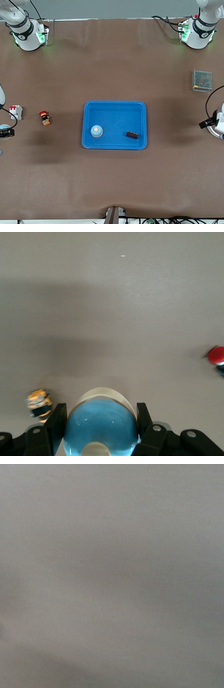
Operator: Calculate the distance from the surface at x=223, y=520 to the surface at x=67, y=648. I need it in cm.
Robot: 12.5
Operator: How far are the surface at x=76, y=504 and the surface at x=198, y=654 from each other (cm)?
Robot: 12.4
Operator: What is the distance between the camera and the surface at x=67, y=648 (cm)?
Robot: 26.7
Operator: Find the distance between the surface at x=217, y=685 and the camera. I need it in cm.
Robot: 28.1
Operator: Does the surface at x=196, y=490 lie beyond 10 cm of the camera? (yes/no)
Robot: yes
Operator: Between the surface at x=196, y=490 and the surface at x=53, y=670, how far is it (cm)?
Robot: 14.6
